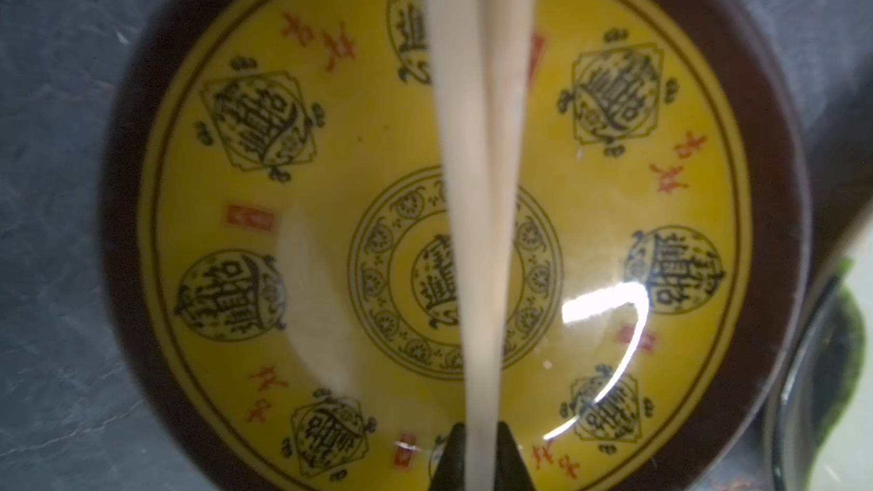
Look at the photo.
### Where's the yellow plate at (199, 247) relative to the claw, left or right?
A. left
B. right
A

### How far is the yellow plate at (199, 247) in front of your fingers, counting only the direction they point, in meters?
0.007 m

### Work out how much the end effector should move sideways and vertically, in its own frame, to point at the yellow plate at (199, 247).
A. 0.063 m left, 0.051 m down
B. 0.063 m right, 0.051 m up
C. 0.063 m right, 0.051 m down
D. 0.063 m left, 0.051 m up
D

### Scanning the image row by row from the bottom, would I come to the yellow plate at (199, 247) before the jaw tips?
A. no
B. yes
A

